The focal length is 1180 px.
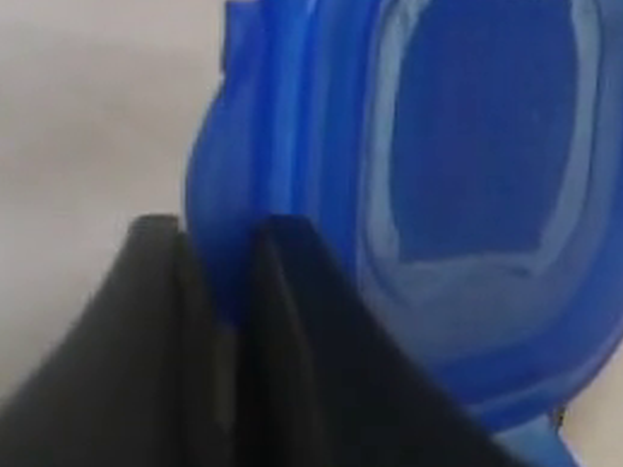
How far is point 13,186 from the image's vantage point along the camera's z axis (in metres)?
0.466

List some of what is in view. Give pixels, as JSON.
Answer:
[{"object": "blue lid", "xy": [496, 99]}]

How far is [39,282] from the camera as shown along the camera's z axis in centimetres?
49.5

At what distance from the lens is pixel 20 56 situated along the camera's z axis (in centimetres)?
44.1

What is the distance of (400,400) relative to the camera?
86mm

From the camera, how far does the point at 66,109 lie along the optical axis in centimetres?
46.2
